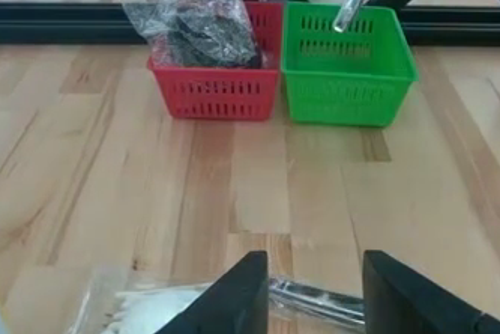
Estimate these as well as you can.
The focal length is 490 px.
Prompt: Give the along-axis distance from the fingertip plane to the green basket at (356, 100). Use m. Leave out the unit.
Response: 0.317

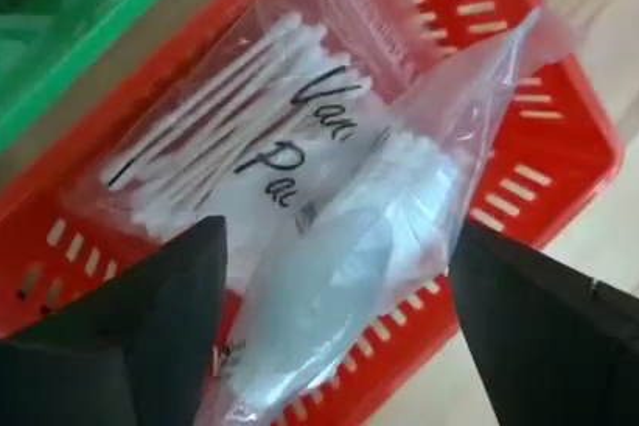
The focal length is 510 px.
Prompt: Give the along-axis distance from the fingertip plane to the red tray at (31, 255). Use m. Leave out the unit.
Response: 0.015

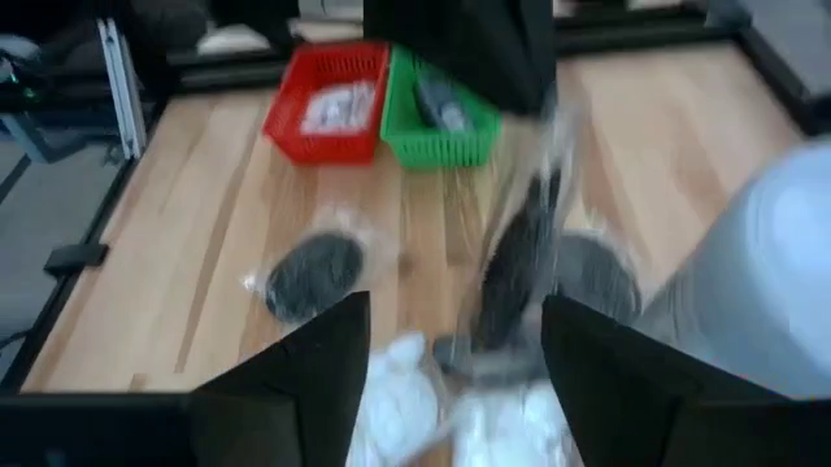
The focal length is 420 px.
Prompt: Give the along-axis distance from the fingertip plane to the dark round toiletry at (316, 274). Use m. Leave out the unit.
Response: 0.243

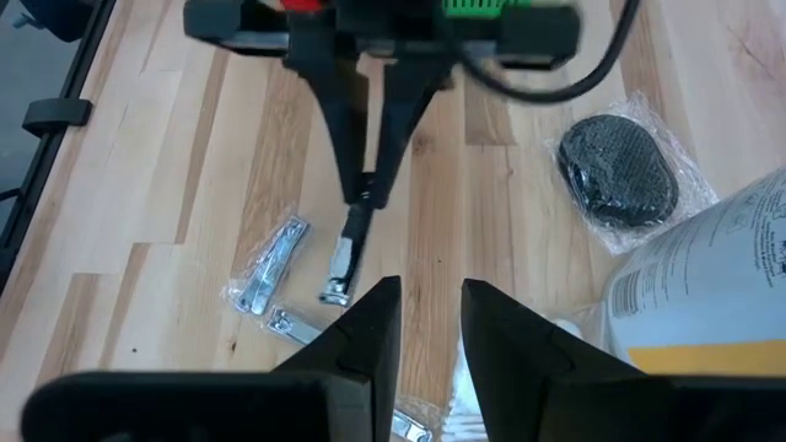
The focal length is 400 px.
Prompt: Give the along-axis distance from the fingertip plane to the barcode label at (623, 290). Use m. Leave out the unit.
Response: 0.113

